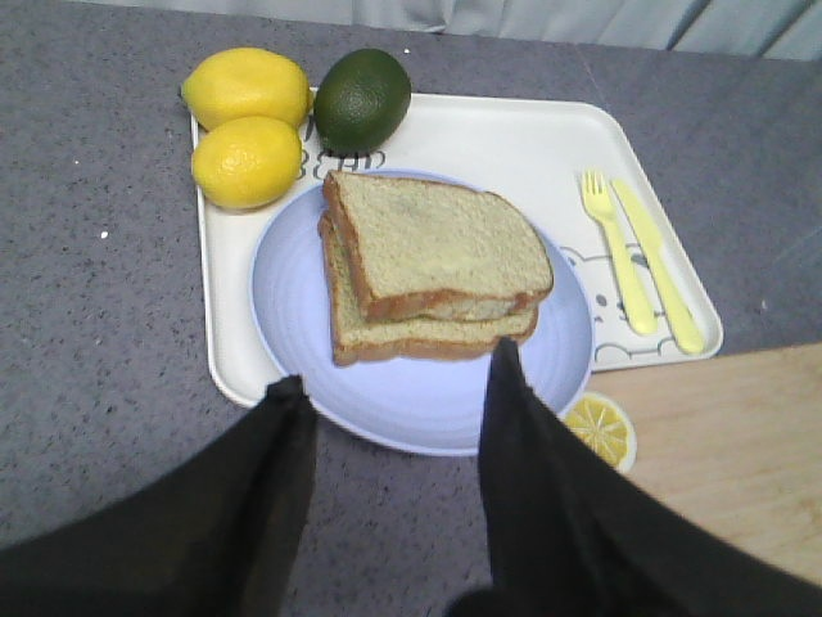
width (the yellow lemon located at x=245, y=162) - 0.070m
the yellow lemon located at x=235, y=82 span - 0.088m
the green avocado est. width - 0.081m
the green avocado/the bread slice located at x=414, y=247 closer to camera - The bread slice
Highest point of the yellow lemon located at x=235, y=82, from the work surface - 0.063m
